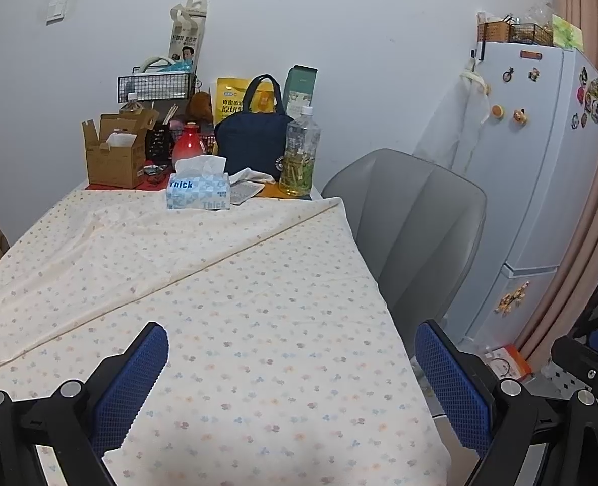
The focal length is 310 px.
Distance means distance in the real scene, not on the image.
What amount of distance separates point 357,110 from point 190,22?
0.705 m

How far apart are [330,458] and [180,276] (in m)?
0.321

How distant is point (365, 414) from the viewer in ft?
0.950

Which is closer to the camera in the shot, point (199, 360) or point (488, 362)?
point (199, 360)

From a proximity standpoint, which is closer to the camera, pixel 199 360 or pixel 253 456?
pixel 253 456

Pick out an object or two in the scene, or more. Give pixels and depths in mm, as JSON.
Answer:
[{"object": "tissue box", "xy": [198, 192], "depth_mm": 607}, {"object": "floral cloth", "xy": [209, 317], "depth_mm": 381}]

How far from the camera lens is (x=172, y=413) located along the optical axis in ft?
0.834

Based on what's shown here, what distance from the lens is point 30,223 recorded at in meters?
1.076

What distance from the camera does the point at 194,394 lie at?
28.0cm

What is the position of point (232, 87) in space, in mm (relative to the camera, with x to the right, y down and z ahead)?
(-205, -485, 871)

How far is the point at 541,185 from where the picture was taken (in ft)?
2.668

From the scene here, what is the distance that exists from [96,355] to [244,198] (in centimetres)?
50.8

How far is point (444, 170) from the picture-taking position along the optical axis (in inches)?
29.34

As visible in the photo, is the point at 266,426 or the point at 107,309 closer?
the point at 266,426

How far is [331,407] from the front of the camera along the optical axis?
0.967 ft

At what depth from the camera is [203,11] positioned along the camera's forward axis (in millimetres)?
817

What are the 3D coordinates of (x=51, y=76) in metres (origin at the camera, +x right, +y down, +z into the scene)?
(-0.995, -0.669, 0.814)

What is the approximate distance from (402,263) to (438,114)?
2.604 feet
